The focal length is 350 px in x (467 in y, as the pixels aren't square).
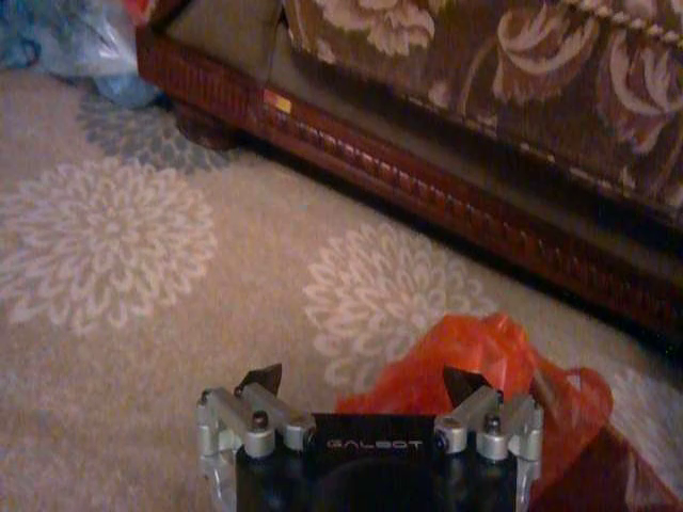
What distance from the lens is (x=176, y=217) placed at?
641 mm

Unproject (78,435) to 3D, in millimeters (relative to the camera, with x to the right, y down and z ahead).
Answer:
(-307, 152, 395)

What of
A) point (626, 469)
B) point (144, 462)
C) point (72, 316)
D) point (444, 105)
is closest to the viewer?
point (626, 469)

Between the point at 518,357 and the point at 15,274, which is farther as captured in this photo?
the point at 15,274

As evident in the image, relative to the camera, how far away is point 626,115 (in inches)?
20.44

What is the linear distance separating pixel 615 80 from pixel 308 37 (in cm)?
46.6

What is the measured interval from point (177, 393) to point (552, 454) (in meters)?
0.43

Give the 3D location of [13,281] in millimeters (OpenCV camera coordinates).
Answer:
(-458, 23, 474)

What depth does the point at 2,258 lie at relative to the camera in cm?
48.8

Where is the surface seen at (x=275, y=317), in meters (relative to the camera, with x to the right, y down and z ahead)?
(-0.117, 0.072, 0.577)

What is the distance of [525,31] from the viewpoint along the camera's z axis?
1.660ft

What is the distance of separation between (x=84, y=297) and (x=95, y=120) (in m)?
0.40

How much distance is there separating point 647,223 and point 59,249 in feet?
3.40

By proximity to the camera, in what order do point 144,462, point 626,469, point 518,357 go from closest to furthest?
point 518,357 < point 626,469 < point 144,462

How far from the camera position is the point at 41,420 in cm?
39.1

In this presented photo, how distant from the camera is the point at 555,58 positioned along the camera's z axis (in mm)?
511

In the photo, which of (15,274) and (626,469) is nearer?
(626,469)

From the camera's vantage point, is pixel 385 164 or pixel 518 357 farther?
pixel 385 164

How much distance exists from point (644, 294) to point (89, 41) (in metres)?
1.24

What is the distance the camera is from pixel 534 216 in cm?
70.8

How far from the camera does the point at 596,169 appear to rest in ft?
1.81

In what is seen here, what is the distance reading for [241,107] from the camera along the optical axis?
0.71 metres

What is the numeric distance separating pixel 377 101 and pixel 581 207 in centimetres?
43.1
